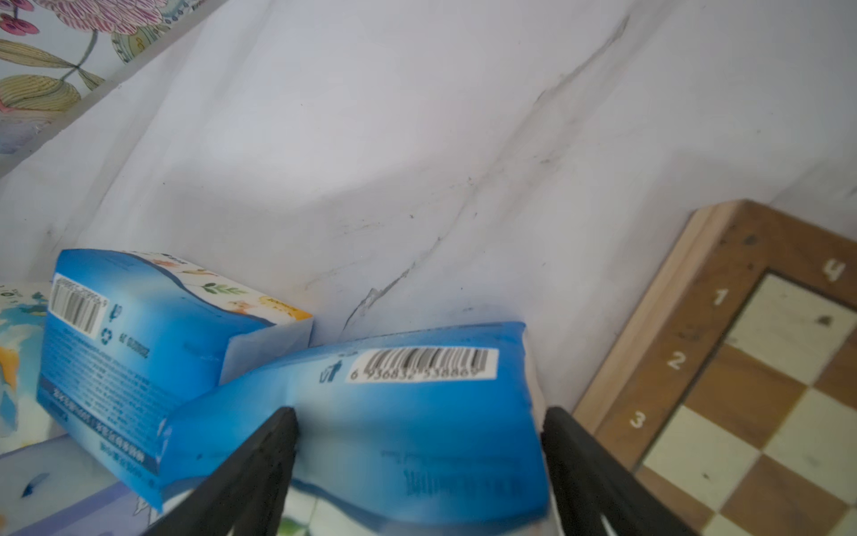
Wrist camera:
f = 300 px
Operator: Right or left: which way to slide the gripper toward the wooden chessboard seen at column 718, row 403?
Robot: Right, judging by the image.
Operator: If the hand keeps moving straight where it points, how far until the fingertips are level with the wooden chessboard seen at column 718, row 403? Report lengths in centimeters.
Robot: 1.2 cm forward.
